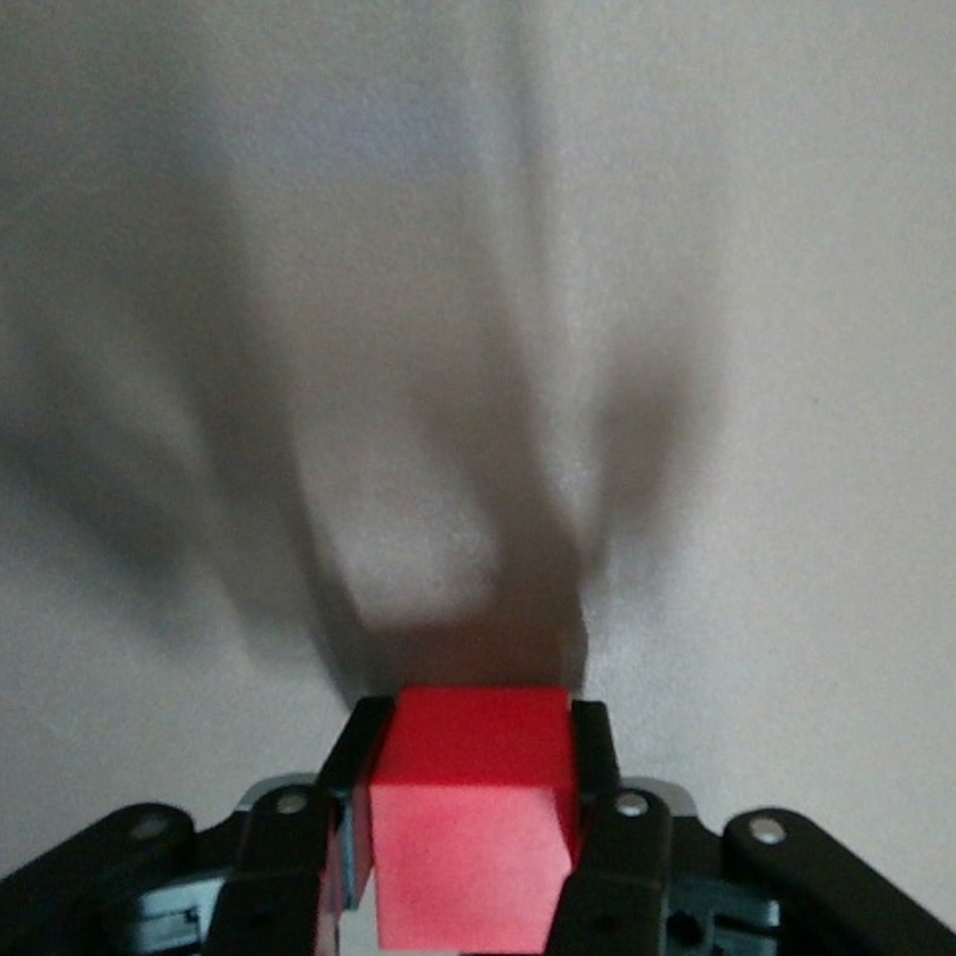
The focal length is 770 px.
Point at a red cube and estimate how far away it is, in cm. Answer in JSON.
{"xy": [473, 791], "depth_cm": 12.6}
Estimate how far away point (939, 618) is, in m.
0.16
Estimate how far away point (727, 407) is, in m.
0.14
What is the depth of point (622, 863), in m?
0.10
